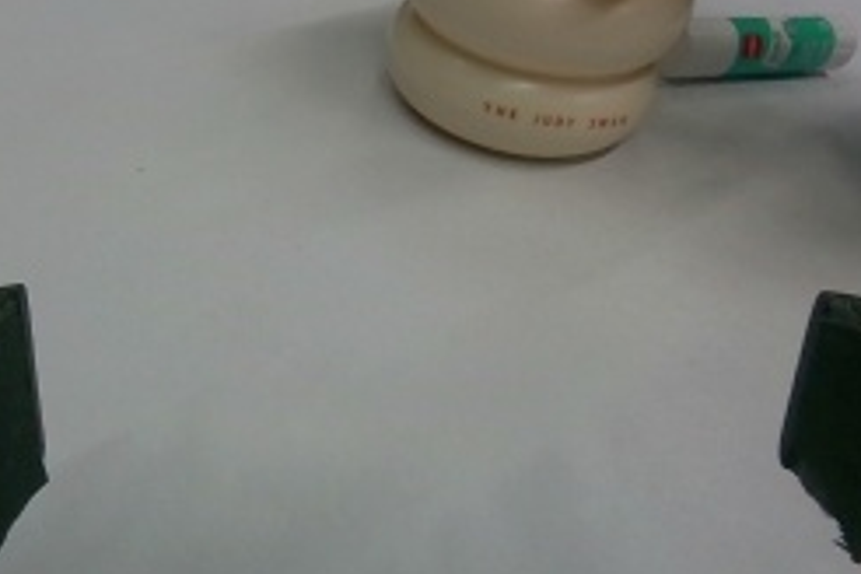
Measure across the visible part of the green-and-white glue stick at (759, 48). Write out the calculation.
Physical span: about 2.6 cm
Endpoints: (759, 19), (759, 78)
Span in pixels = 78 - 19 = 59 px
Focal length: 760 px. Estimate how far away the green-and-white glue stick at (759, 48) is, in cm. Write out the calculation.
Distance = focal length * physical span / span in pixels = 760 * 2.6 / 59 = 33.5 cm
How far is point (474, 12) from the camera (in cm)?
24.0
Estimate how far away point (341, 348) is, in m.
0.20
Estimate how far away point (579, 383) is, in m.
0.20
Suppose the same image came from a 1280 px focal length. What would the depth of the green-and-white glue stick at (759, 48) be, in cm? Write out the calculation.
Distance = focal length * physical span / span in pixels = 1280 * 2.6 / 59 = 56.4 cm
